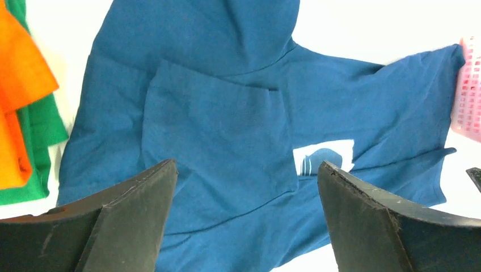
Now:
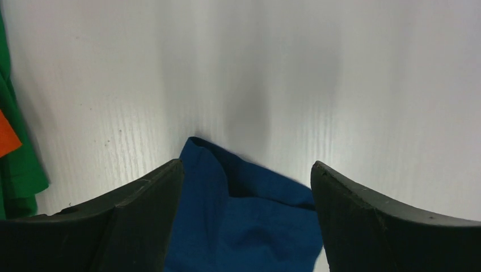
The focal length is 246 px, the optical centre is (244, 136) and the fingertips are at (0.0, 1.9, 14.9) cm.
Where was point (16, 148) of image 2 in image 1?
[50, 92]
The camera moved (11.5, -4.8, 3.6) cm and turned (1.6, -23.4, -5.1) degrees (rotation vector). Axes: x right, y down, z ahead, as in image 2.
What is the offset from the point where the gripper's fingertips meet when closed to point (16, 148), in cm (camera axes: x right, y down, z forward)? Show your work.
Match in image 1: (50, 92)
Lens distortion: small
Corrected for the turn = (50, 92) rotated by (-1.6, 23.4, 5.1) degrees = (182, 97)
Disparity in x = 182 − 16 = 166 px
Pixels from centre = 182 − 244 = -62 px
Depth = (focal length × move right − pixels from centre × move ahead) ÷ disparity = (246 × 11.5 − (-62) × 3.6) ÷ 166 = (2829 − (-223.2)) ÷ 166 = 3052.2 ÷ 166 = 18.4 cm
Right of the camera ≈ -17.4 cm
Down from the camera ≈ 1.0 cm
Offset = (right, down, depth) − fingertips = (-17.4, 1.0, 18.4) − (0.0, 1.9, 14.9) = (-17.4, -0.9, 3.5) cm
Between the fingers? no
